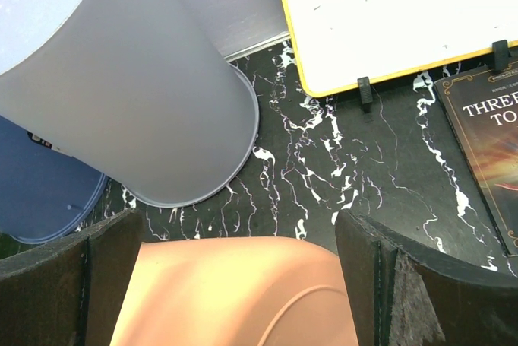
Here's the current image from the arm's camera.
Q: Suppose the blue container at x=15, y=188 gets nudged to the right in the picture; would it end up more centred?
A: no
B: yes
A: B
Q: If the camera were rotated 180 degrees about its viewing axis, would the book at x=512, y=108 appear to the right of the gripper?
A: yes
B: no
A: B
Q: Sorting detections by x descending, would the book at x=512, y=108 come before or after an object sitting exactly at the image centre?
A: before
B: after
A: A
